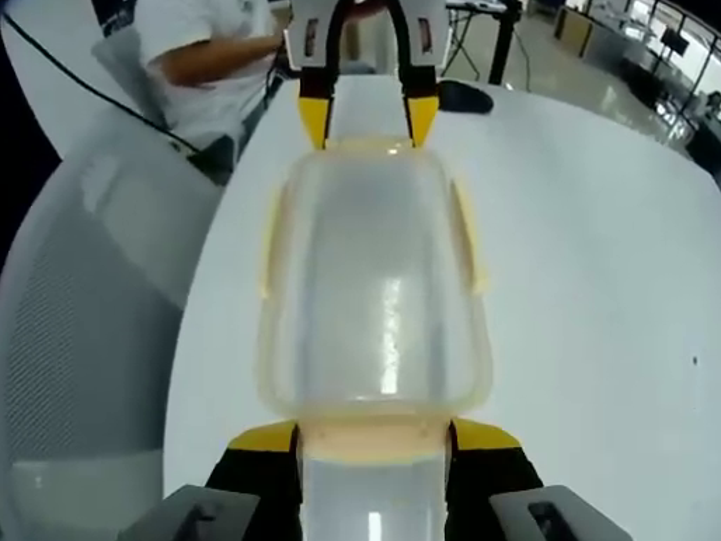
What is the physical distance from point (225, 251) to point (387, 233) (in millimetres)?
168

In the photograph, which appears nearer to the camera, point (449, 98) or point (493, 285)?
point (493, 285)

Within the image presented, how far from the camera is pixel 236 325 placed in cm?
24.0

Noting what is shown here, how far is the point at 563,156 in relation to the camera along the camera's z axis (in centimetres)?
33.2

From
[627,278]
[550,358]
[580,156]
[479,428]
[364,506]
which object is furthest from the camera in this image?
[580,156]

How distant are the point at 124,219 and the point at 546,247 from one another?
42.1 cm

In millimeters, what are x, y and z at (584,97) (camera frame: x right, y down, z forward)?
(2205, -1784, 1964)

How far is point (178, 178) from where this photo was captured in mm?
283

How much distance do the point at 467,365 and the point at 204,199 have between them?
12.81 inches

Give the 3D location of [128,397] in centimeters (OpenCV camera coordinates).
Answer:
(-22.5, 11.8, 20.1)

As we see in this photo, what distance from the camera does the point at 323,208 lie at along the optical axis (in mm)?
226

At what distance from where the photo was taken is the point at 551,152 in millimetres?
335

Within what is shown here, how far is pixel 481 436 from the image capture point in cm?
8.4

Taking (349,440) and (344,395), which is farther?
(344,395)

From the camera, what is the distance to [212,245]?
0.282 meters

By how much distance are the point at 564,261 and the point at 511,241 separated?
64 mm

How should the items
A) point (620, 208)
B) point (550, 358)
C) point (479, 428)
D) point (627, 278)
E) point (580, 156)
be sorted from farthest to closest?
point (580, 156) > point (620, 208) > point (627, 278) > point (550, 358) > point (479, 428)

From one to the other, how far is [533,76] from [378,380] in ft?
10.522

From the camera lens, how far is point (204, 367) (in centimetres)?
22.3

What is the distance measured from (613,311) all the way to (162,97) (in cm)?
100.6

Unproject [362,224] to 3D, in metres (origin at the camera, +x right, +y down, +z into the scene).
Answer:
(0.001, -0.034, 0.218)

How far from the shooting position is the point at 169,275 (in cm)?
27.0

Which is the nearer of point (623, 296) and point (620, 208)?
point (623, 296)
